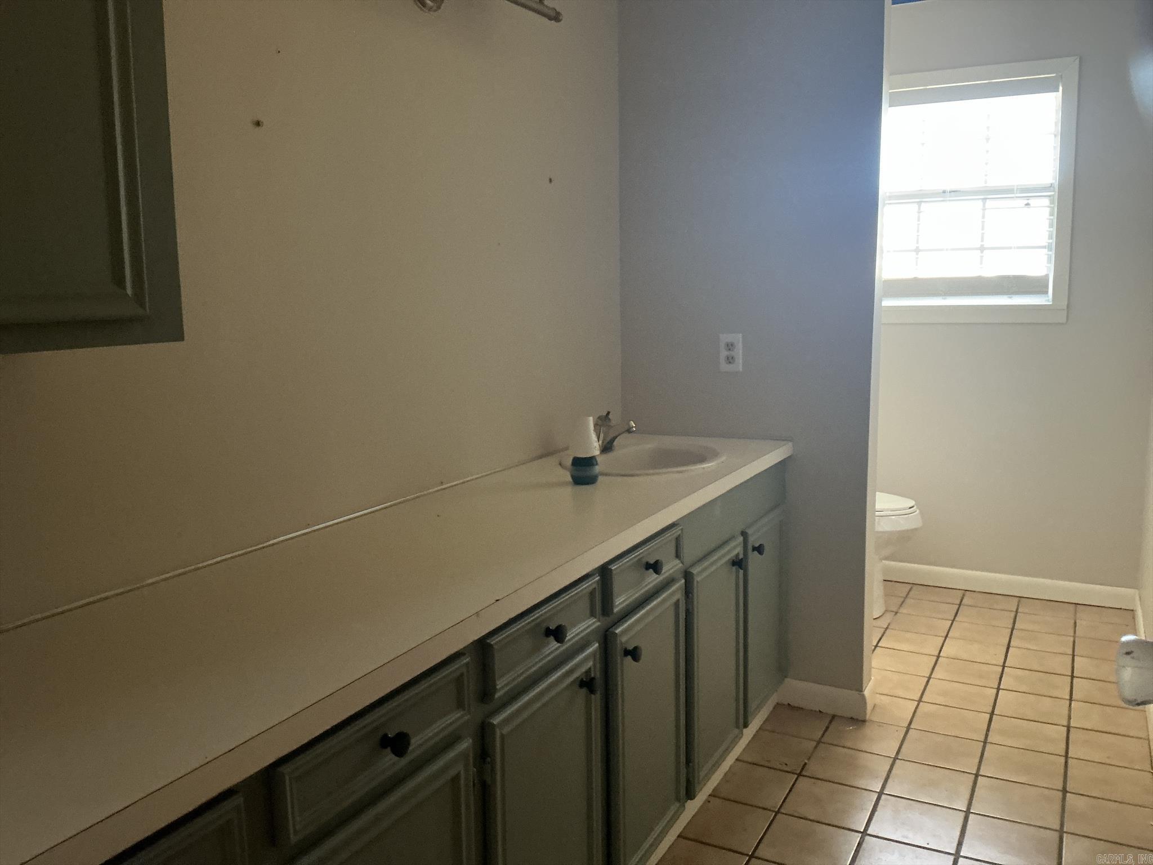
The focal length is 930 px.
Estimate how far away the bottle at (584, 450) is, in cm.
229.3
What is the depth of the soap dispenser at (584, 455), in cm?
229.3
